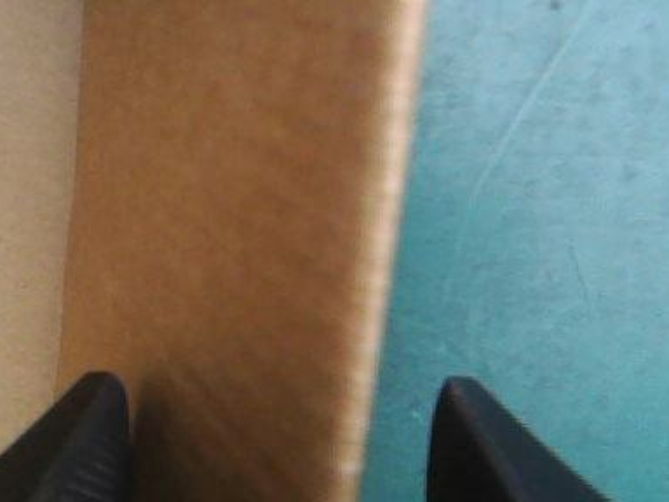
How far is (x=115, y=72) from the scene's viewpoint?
145 mm

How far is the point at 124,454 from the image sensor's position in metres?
0.12

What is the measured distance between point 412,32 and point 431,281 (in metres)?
0.12

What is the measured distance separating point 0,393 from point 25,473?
10.7cm

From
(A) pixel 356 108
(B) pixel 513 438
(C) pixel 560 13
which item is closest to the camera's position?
(A) pixel 356 108

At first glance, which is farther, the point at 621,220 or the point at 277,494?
the point at 621,220

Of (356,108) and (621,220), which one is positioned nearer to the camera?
(356,108)

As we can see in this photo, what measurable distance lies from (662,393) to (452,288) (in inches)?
2.00

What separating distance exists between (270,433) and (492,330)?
0.10 meters

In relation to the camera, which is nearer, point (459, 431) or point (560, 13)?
point (459, 431)

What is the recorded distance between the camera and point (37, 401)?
0.19m

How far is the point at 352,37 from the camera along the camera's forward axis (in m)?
0.08

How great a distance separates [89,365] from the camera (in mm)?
159

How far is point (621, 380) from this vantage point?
19.2 cm

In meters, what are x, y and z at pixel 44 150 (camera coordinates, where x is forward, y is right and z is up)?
(0.174, -0.060, 0.021)

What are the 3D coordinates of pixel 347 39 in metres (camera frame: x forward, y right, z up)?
(0.078, 0.001, 0.019)

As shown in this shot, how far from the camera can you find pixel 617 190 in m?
0.18

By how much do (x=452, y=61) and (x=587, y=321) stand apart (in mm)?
62

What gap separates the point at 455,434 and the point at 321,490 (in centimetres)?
2.9

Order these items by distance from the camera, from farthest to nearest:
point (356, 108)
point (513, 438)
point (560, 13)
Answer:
1. point (560, 13)
2. point (513, 438)
3. point (356, 108)

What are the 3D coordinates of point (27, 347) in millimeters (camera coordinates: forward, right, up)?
(185, -67, -21)

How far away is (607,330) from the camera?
0.19m

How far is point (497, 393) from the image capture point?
192mm
